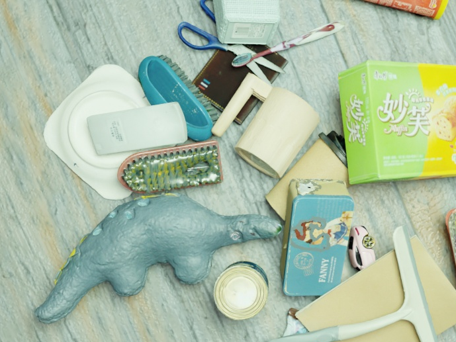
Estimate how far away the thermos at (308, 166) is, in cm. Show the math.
Edge pixels: (342, 135), (275, 212)
Physical size parallel to the image plane ≈ 14.8 cm
Apparent size = sqrt((342 - 275)^2 + (212 - 135)^2) = 102 px
Focal length ≈ 610 px
Depth = focal length * physical size / apparent size = 610 * 14.8 / 102 = 88.5 cm
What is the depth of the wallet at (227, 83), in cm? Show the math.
Edge pixels: (264, 45), (216, 109)
Physical size parallel to the image plane ≈ 11.9 cm
Apparent size = sqrt((264 - 216)^2 + (109 - 45)^2) = 80 px
Depth = focal length * physical size / apparent size = 610 * 11.9 / 80 = 90.7 cm
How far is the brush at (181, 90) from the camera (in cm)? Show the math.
Edge pixels: (142, 60), (210, 137)
Physical size parallel to the image plane ≈ 14.7 cm
Apparent size = sqrt((210 - 142)^2 + (137 - 60)^2) = 103 px
Depth = focal length * physical size / apparent size = 610 * 14.7 / 103 = 87.1 cm
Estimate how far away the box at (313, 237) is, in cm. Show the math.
Edge pixels: (324, 179), (307, 296)
Physical size parallel to the image plane ≈ 16.8 cm
Apparent size = sqrt((324 - 307)^2 + (296 - 179)^2) = 118 px
Depth = focal length * physical size / apparent size = 610 * 16.8 / 118 = 86.8 cm
